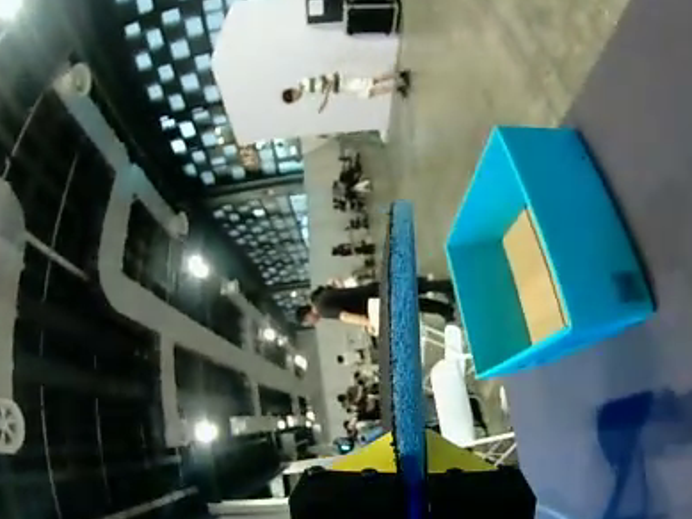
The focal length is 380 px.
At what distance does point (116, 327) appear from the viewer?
5.204 m

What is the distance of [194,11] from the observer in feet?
16.350

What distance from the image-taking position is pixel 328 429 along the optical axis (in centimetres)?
689.2

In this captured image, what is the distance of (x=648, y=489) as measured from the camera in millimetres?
317

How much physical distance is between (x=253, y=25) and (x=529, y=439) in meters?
5.995

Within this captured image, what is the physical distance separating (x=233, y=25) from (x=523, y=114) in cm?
483.0

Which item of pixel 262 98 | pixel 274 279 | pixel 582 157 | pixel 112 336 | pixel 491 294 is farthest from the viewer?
pixel 274 279

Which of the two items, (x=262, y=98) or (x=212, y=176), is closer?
(x=262, y=98)

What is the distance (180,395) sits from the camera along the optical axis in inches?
241.77

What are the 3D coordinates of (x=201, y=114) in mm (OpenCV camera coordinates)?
(-2874, -2808, 6534)

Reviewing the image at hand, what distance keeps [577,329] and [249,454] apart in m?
7.933

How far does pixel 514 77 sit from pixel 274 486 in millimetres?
8018

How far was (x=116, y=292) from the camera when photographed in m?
5.180

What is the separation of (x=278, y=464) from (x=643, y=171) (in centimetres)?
819.8

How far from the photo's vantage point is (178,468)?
212.92 inches

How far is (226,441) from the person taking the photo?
260.69 inches

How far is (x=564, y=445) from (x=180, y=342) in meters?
6.869

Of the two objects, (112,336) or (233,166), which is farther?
(233,166)

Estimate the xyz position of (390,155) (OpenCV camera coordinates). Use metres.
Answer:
(0.738, -1.843, 6.415)

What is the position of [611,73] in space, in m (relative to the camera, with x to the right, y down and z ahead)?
(0.335, -0.264, 0.363)

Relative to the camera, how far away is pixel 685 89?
245mm

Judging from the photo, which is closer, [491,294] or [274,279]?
[491,294]

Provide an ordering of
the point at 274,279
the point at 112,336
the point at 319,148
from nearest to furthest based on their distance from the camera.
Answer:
the point at 112,336 < the point at 319,148 < the point at 274,279
